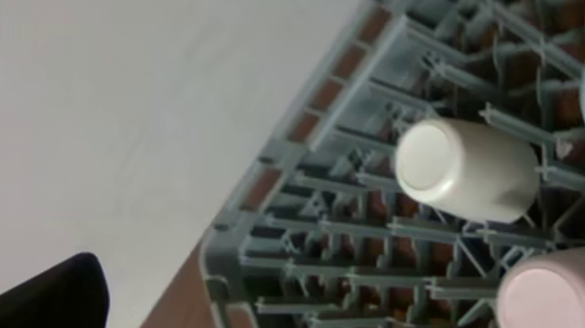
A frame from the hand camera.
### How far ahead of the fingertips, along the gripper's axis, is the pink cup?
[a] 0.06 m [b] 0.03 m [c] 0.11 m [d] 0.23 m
c

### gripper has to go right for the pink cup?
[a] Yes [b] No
a

